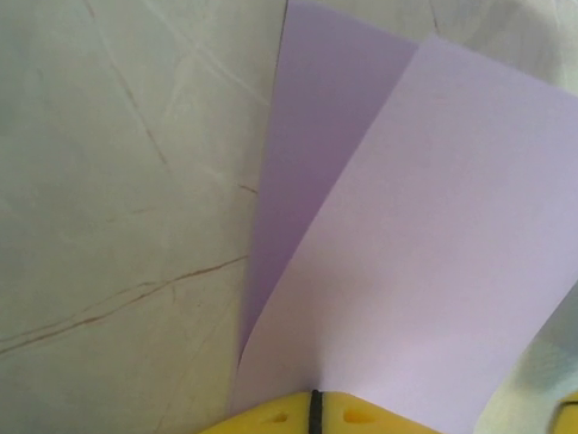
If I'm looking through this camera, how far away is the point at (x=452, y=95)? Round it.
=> roughly 8 centimetres
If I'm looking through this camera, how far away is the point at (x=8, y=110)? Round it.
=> roughly 4 centimetres
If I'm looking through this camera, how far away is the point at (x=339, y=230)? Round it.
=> roughly 7 centimetres
